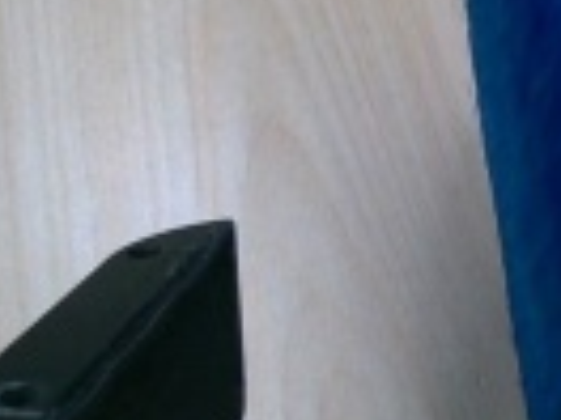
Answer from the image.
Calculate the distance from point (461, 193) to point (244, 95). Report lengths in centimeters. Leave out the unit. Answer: 4.8
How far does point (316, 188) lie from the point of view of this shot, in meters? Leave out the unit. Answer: 0.178
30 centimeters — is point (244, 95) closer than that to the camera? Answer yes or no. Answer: yes
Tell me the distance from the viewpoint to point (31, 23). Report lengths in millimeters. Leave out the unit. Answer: 207
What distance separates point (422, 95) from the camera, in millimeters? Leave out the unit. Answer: 178
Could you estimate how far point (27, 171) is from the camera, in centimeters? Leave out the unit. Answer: 19.5
